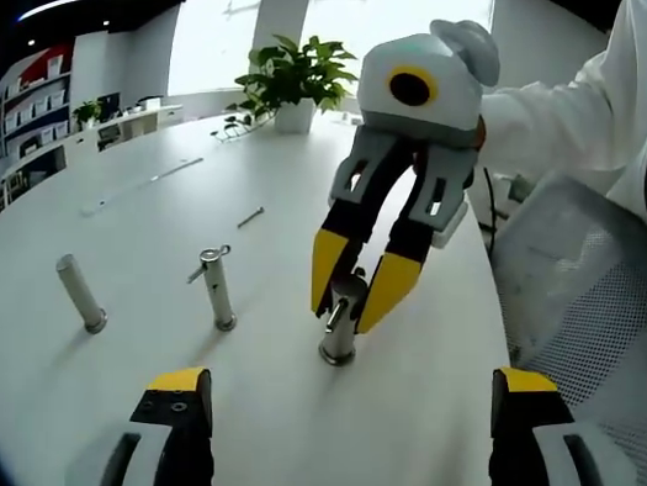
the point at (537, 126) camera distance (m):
0.162
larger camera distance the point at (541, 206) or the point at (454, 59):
point at (541, 206)
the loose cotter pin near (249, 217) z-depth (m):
0.314
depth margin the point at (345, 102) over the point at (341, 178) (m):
2.098
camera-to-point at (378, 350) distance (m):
0.176
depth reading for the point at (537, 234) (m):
0.252
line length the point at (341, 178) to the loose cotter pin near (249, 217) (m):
0.182
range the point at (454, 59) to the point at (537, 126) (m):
0.143
